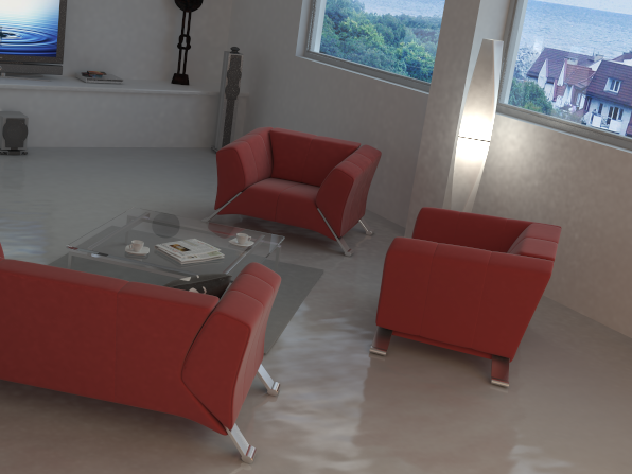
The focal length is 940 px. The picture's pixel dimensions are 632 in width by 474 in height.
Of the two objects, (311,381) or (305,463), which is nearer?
(305,463)

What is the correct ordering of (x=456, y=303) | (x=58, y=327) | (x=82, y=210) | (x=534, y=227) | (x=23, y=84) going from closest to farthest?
(x=58, y=327), (x=456, y=303), (x=534, y=227), (x=82, y=210), (x=23, y=84)

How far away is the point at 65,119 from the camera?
9578 mm

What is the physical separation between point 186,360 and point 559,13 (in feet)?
14.4

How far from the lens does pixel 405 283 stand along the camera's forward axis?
5.57 metres

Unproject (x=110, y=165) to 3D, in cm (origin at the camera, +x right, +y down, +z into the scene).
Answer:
(-203, -70, 917)

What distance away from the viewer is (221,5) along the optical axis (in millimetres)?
10806

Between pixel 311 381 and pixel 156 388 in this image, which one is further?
pixel 311 381

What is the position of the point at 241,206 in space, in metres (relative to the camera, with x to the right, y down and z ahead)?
(-0.60, -0.25, 7.53)

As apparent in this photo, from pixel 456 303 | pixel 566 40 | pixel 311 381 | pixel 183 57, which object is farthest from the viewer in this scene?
pixel 183 57

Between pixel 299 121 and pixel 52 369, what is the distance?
5.97 metres

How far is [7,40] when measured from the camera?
9347 mm

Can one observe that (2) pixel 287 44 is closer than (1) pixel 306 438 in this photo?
No

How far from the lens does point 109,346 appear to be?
410 centimetres

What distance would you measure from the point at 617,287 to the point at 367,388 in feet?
7.70

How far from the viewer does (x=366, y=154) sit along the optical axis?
7.81m

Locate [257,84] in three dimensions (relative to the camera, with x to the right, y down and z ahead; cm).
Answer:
(-66, -171, 1048)

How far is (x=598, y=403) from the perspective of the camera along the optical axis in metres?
5.44

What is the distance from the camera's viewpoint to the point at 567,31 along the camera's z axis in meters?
7.03

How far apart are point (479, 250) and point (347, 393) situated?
1.16m

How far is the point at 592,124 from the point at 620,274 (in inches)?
43.4

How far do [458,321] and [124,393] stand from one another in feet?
7.10

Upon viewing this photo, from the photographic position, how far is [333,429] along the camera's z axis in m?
4.65
